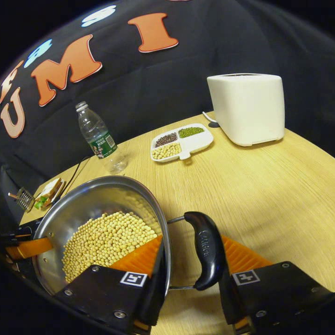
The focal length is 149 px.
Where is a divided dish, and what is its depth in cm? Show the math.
Location: (182, 142)
Edges: (150, 153), (211, 133)
Span in the image = sqrt((211 - 150)**2 + (153 - 133)**2) = 64 px
True span ~ 15.3 cm
Depth = focal length * true span / span in the image = 149 * 15.3 / 64 = 35.6 cm
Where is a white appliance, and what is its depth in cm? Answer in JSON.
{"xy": [247, 107], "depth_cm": 21.4}
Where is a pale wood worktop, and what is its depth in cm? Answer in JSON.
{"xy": [285, 195], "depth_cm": 17.0}
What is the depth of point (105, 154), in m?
0.315
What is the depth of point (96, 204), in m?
0.212
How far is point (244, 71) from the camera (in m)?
0.471
